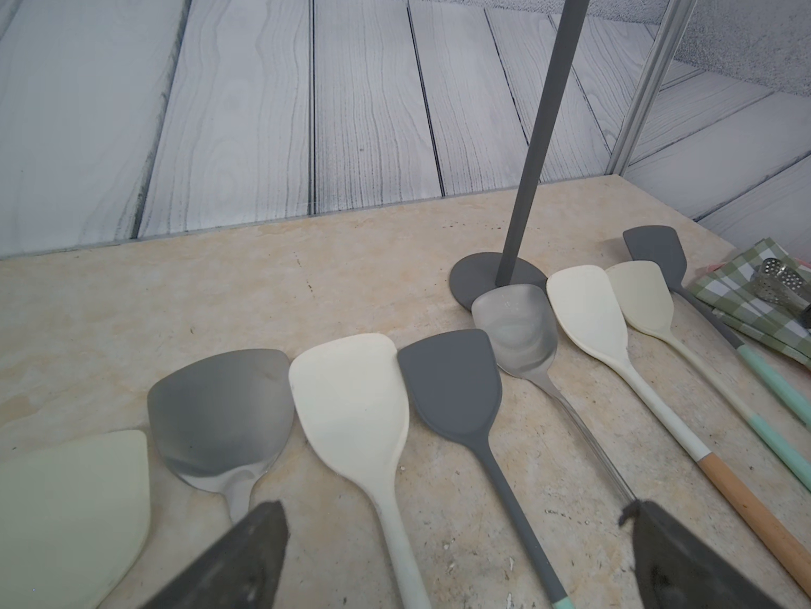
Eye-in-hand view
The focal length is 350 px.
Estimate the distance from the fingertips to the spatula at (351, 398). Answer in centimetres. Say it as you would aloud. Twenty-one centimetres
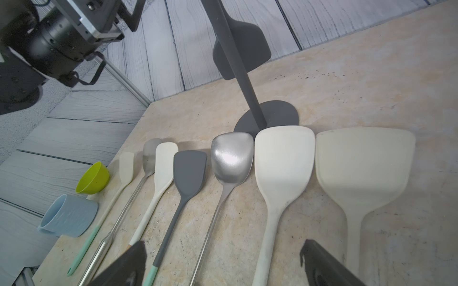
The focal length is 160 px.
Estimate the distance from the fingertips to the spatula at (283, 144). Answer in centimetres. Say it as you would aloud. Eighteen centimetres
